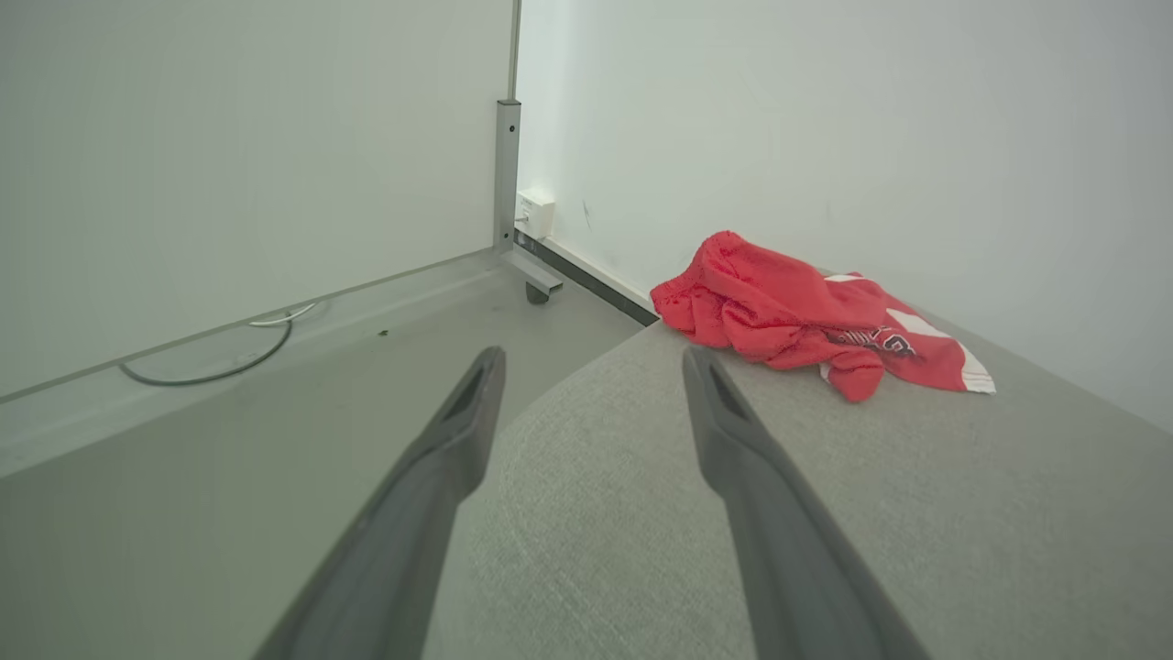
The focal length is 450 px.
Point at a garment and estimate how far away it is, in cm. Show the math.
Location: (751, 301)
Opposite edges: (683, 273), (994, 390)
Size in the image = √((994 − 683)² + (390 − 273)²) = 332 px
Real size ≈ 26.5 cm
Distance from the camera = focal length × real size ÷ size in the image = 450 × 26.5 ÷ 332 = 35.9 cm
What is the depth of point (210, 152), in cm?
52.9
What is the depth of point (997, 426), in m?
0.31
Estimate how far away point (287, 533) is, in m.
0.50
